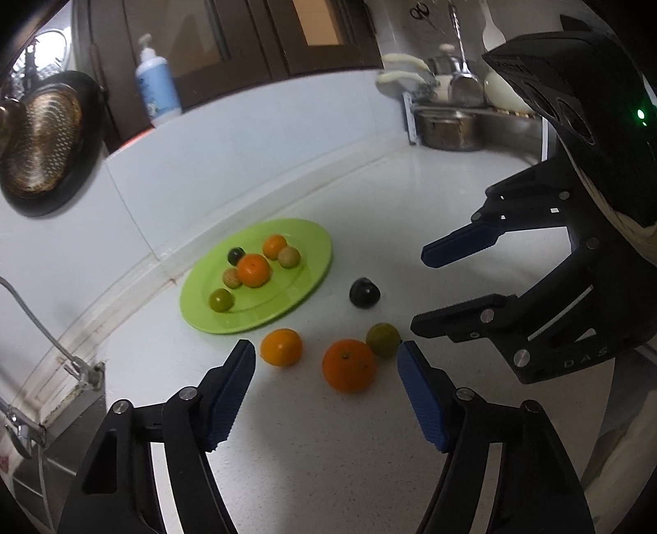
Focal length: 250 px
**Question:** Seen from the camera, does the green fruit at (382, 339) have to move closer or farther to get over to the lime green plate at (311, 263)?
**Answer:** Farther

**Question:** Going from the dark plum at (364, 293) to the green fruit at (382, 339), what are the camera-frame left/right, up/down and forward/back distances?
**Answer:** 0.9 cm to the right / 3.4 cm down / 4.3 cm back

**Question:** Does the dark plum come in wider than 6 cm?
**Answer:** No

